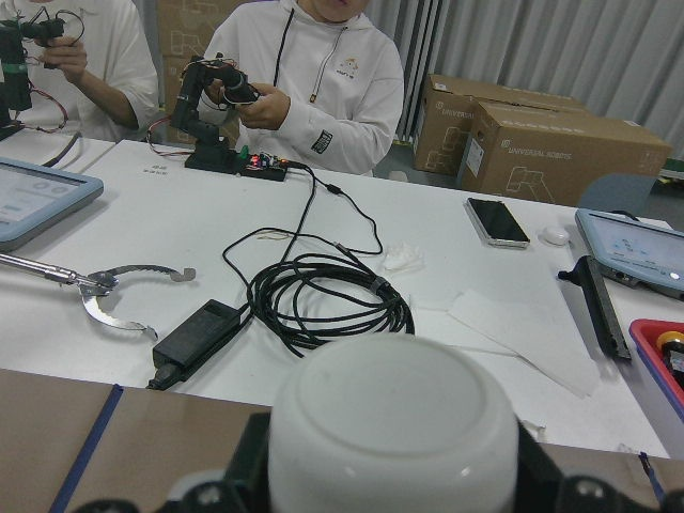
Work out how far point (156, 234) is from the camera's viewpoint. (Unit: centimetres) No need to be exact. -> 77 cm
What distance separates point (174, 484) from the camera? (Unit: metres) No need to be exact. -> 0.37 m
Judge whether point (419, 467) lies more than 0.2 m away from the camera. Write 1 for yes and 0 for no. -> 0
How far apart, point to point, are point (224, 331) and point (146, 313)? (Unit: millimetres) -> 115 mm
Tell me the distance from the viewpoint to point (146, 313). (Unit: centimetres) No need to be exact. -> 62 cm
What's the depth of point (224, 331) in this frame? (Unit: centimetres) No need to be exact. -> 59 cm
